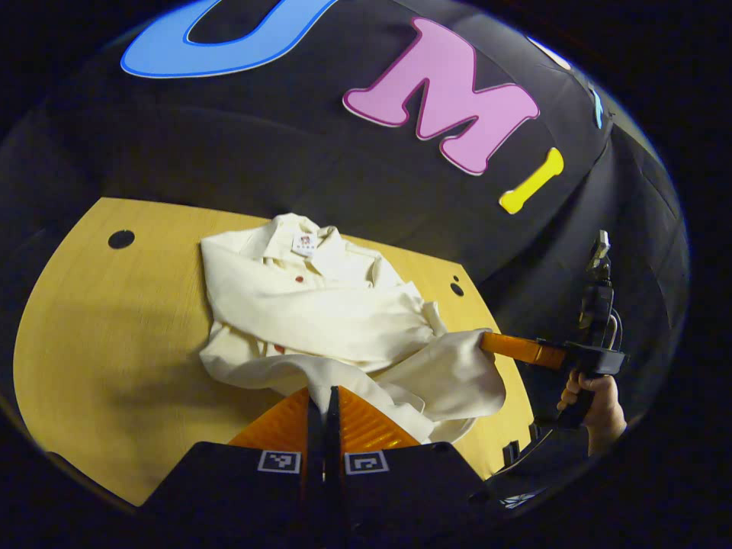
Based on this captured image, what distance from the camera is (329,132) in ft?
1.083

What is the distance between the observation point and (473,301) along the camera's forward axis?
0.751 metres

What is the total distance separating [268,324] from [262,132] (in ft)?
1.109

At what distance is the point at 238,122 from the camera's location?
26.4 cm

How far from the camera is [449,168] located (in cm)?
44.5

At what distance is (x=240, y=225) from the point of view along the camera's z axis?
43.8 cm

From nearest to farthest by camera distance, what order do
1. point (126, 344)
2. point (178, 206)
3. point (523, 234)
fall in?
point (126, 344)
point (178, 206)
point (523, 234)

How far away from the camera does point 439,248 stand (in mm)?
729

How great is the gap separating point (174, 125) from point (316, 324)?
0.431 metres

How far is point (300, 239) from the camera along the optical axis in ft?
1.640

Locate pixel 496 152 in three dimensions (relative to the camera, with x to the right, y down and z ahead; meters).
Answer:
(0.295, -0.296, 0.411)

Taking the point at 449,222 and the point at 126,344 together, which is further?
the point at 449,222

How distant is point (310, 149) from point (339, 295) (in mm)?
288

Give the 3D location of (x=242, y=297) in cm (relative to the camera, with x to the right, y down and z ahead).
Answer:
(-17.8, 3.8, 32.1)

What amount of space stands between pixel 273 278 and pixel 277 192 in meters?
0.195

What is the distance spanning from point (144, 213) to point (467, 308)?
0.880m

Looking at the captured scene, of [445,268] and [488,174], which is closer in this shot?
[488,174]

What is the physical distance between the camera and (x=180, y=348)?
243mm

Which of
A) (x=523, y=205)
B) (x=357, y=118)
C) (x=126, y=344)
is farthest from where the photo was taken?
(x=523, y=205)

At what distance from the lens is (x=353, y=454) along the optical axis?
0.207 feet

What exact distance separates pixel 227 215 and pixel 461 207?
548mm

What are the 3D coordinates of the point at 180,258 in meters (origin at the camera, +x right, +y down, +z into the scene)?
(-0.317, -0.036, 0.331)

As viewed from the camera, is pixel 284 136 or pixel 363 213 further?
pixel 363 213
